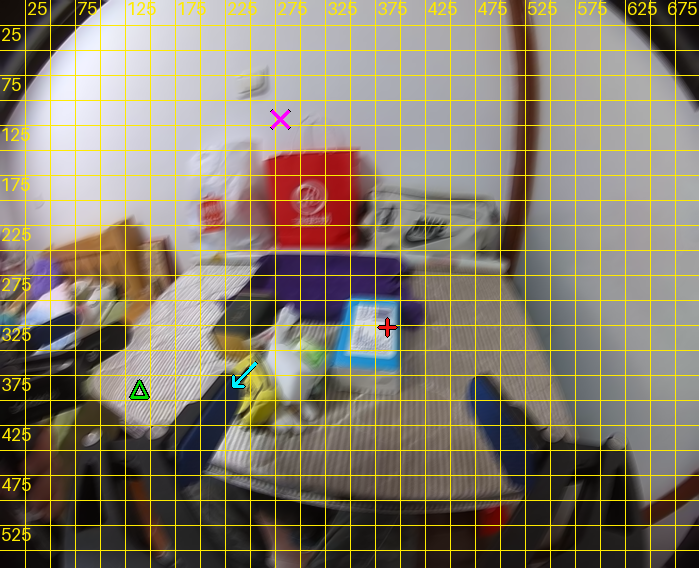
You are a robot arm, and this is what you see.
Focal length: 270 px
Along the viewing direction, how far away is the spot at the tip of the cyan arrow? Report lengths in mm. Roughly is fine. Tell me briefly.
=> 99 mm or so.
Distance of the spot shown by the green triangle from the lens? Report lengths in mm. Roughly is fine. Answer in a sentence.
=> The depth is 351 mm.
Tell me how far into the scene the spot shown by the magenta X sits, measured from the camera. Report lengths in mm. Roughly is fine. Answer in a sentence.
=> The spot shown by the magenta X sits about 646 mm away.
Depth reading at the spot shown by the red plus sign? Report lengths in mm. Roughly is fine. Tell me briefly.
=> Estimated at 405 mm.
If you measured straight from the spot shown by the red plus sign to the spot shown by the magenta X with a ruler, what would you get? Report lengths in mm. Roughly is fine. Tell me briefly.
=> Around 676 mm, point to point.
